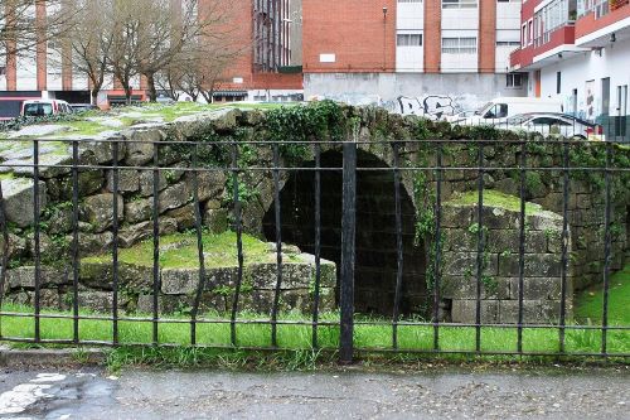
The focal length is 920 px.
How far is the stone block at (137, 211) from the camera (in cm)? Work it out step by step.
Edge pixels: (125, 209), (152, 209)
Actual size ≈ 30.3 cm
Size in the image = 152 − 125 = 27 px
Distance from the camera = focal length × actual size ÷ size in the image = 920 × 30.3 ÷ 27 = 1032.4 cm
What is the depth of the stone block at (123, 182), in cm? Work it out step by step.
Edge pixels: (106, 181), (139, 181)
Actual size ≈ 35.5 cm
Size in the image = 139 − 106 = 33 px
Distance from the camera = focal length × actual size ÷ size in the image = 920 × 35.5 ÷ 33 = 989.7 cm
